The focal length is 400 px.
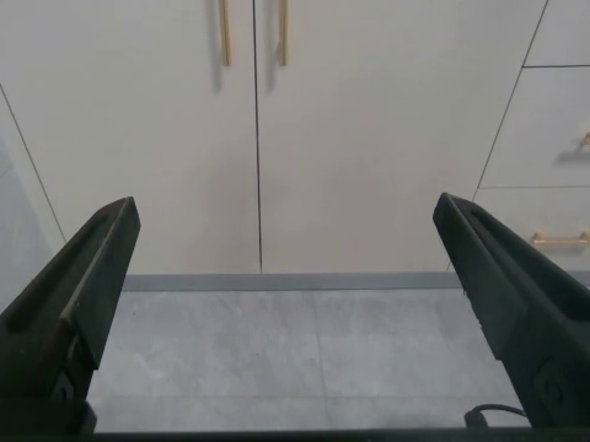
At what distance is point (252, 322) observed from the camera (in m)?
0.941

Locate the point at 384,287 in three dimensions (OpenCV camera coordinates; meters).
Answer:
(0.221, 0.169, 1.033)

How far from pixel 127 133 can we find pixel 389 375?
69.7cm

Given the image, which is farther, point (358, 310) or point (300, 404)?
point (358, 310)

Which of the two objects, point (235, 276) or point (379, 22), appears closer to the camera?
point (379, 22)

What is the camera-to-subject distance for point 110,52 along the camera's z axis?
583 millimetres

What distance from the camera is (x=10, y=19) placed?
542mm

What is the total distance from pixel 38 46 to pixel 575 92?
842 millimetres

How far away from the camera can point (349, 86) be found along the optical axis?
0.646m

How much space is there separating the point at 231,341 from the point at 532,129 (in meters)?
0.717

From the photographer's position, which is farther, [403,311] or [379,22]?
[403,311]

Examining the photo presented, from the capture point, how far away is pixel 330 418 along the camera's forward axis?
2.522 ft

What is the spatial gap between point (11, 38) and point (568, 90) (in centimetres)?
86.5

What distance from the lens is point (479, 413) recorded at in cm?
78.6

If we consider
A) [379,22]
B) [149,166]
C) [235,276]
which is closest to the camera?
[379,22]

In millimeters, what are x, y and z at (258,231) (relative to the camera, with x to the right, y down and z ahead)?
(-77, 22, 828)

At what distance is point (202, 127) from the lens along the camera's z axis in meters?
0.670

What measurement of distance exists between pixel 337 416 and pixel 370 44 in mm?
658

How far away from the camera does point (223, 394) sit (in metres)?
0.795

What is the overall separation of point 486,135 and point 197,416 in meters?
0.736

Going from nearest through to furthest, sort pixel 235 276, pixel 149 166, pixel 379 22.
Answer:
pixel 379 22
pixel 149 166
pixel 235 276

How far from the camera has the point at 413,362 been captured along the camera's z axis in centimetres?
87.2

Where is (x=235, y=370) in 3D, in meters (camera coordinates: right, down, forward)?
(-0.128, 0.317, 0.839)
